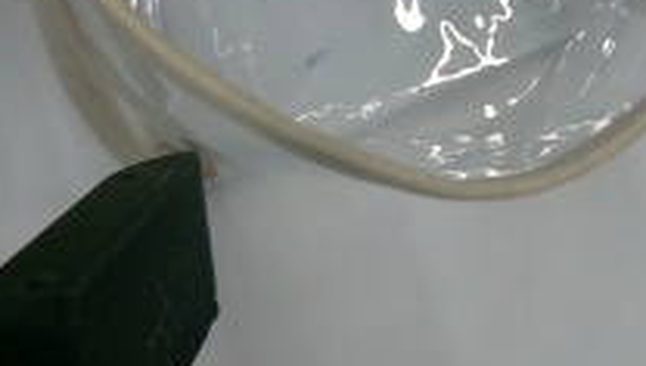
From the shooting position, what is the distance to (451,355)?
30.9 cm

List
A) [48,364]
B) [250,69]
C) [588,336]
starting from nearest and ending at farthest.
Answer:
[48,364] < [588,336] < [250,69]

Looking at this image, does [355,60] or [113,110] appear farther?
[355,60]

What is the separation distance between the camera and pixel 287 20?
0.33m

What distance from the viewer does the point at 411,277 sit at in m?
0.31

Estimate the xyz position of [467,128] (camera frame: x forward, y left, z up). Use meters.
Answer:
(0.316, -0.069, 0.026)

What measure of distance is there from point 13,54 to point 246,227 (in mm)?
137

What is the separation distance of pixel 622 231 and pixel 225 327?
0.19 meters

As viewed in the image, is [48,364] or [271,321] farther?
[271,321]

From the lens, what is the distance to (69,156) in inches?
13.25

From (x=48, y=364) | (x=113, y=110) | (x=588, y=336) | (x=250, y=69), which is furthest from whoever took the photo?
(x=250, y=69)

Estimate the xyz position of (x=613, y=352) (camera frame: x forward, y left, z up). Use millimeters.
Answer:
(300, -136, -80)

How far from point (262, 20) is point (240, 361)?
0.16m

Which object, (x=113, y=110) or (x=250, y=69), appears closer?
(x=113, y=110)

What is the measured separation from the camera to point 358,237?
318 mm

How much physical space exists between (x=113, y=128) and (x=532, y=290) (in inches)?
7.68

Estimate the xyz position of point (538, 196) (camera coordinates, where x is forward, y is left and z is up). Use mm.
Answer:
(309, -102, -7)

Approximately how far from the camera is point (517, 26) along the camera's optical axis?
31.6cm

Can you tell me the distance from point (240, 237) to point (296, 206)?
0.098 feet

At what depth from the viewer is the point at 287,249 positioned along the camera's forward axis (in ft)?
1.06

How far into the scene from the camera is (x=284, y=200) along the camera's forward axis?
32.4cm

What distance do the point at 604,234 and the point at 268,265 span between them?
0.521ft

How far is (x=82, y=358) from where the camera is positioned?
7.1cm
